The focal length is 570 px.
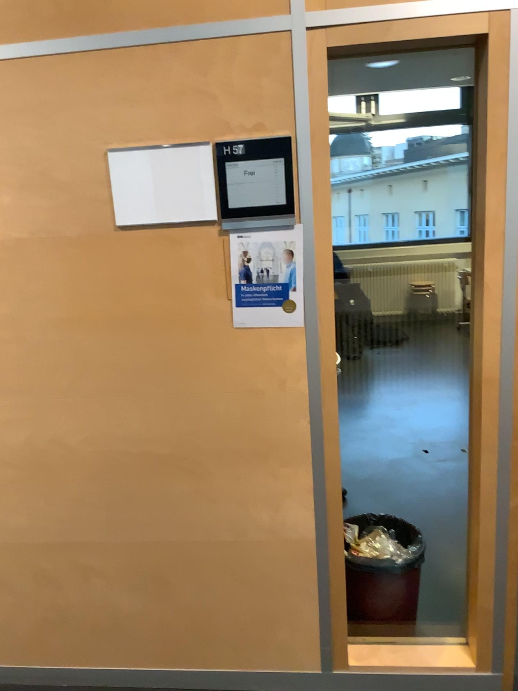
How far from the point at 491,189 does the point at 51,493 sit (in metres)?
1.63

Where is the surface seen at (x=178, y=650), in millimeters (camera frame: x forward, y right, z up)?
(1979, -275, -1076)

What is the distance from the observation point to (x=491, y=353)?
1.63m

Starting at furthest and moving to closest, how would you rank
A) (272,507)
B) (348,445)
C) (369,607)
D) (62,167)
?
(348,445)
(369,607)
(272,507)
(62,167)

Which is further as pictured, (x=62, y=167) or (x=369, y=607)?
(x=369, y=607)

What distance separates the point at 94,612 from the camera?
1.97m

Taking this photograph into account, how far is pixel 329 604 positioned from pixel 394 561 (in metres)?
0.32

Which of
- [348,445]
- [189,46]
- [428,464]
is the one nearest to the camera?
[189,46]

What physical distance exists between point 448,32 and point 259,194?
25.1 inches

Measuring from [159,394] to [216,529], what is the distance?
0.48 m

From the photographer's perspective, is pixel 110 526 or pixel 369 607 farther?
pixel 369 607

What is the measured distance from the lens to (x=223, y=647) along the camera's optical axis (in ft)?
6.43

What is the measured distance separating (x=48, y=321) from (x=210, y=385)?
1.75 feet

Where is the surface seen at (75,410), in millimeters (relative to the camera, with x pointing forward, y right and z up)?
(1812, -575, -228)

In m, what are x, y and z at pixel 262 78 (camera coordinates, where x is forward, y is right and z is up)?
(1.55, 0.01, 0.70)

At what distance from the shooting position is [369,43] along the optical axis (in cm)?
151

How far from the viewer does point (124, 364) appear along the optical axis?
1766mm

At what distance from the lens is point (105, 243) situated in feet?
5.53

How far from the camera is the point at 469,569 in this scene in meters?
1.83

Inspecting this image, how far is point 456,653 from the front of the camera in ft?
6.33

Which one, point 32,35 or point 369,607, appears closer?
point 32,35

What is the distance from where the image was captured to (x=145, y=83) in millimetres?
1580

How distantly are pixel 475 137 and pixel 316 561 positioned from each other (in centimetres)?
136
